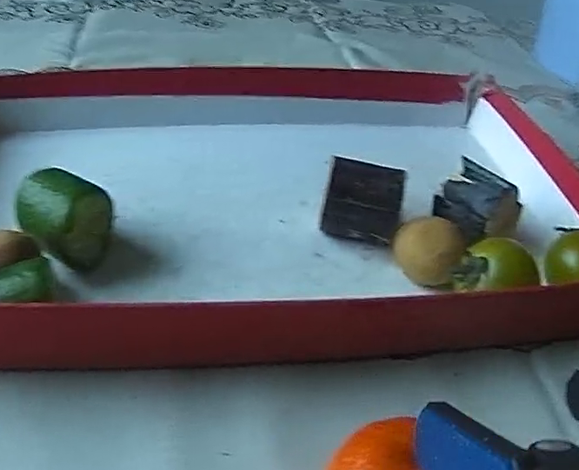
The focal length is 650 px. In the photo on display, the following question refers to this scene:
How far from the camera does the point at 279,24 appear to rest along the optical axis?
549 millimetres

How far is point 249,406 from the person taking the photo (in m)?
0.20

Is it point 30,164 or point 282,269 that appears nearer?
point 282,269

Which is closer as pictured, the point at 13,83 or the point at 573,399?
the point at 573,399

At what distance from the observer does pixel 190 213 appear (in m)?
0.29

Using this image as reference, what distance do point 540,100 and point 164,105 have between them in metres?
0.30

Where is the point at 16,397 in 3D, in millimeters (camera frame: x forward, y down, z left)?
(193, 53, 88)

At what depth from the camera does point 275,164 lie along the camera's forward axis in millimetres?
332

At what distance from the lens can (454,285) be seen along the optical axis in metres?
0.25

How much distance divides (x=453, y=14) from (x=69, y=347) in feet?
1.98

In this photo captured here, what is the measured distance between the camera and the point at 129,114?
1.135 feet

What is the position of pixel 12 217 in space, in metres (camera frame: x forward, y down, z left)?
(0.269, -0.008, 0.122)

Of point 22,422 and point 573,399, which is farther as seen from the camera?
point 573,399

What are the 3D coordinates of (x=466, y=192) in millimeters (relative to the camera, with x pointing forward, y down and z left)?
(280, -19, -78)

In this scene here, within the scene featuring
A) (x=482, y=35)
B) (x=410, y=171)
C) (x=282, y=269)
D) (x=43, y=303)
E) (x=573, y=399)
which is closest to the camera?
(x=43, y=303)

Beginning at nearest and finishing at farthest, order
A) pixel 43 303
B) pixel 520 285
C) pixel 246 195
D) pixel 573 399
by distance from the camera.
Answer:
pixel 43 303, pixel 573 399, pixel 520 285, pixel 246 195

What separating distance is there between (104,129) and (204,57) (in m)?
0.15

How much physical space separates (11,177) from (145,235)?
83mm

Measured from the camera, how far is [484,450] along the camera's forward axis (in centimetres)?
10.8

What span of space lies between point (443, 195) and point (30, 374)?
0.19 metres

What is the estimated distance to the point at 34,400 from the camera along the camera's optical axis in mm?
193

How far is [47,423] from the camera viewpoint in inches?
7.36

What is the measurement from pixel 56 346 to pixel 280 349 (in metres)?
0.07
